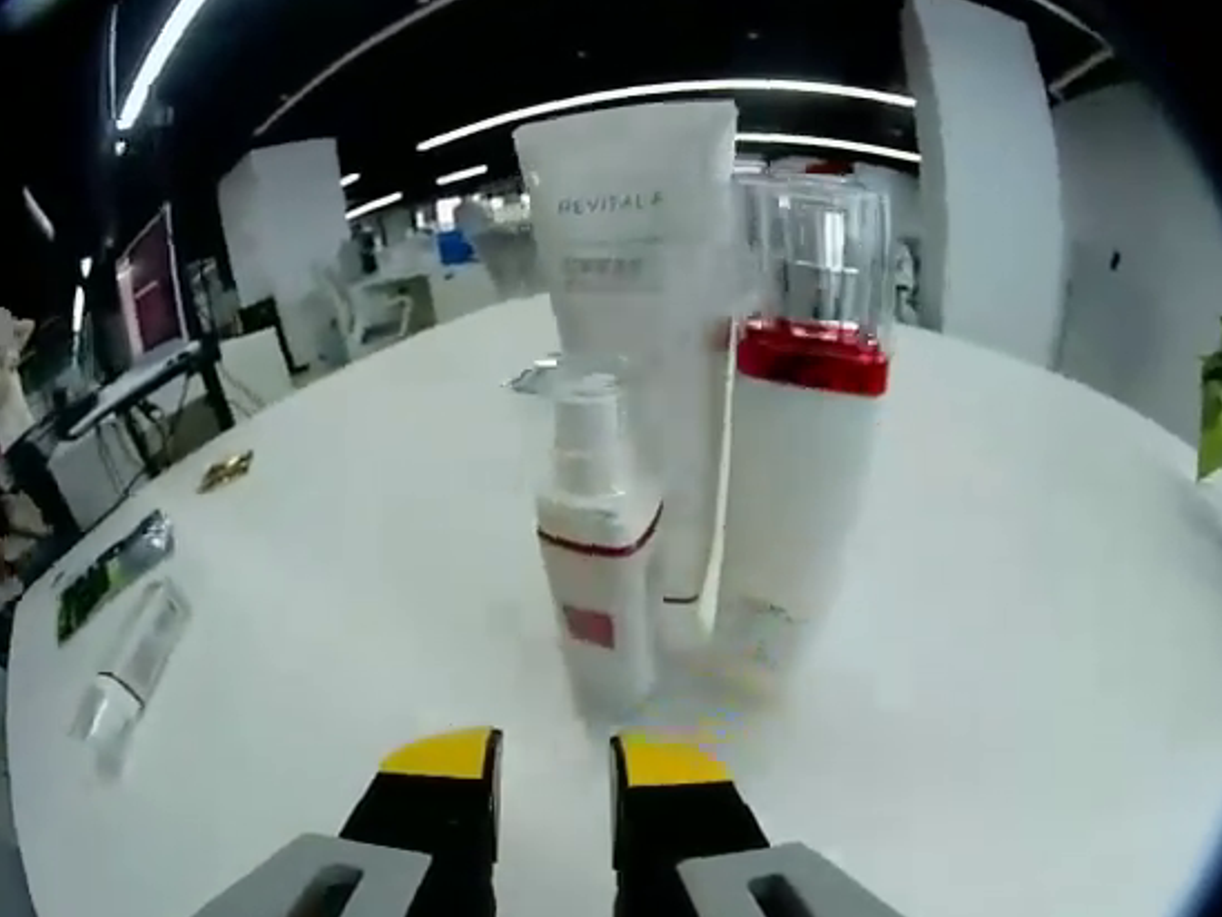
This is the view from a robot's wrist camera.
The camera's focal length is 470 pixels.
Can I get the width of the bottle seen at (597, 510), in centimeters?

~2.8 cm

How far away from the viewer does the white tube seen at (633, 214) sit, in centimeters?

~9.6 cm

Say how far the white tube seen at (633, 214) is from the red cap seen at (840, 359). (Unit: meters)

~0.059 m

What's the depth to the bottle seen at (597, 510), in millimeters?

~109 mm

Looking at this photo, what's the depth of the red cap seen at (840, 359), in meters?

~0.081 m

